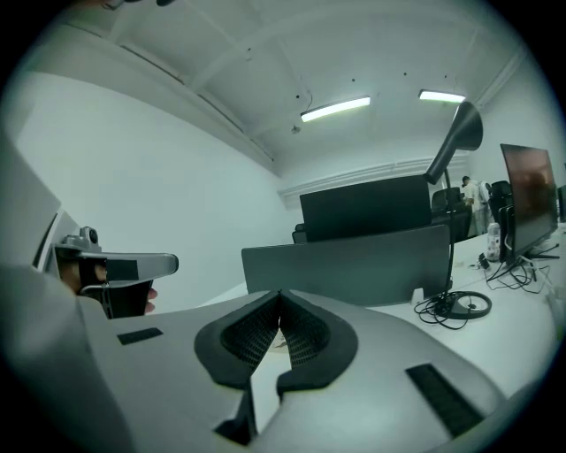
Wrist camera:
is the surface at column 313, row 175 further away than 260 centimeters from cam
Yes.
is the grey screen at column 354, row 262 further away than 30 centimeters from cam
Yes.
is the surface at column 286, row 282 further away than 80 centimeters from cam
No.
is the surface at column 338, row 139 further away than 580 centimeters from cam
No.
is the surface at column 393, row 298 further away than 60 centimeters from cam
No.
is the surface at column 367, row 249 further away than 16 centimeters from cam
Yes.
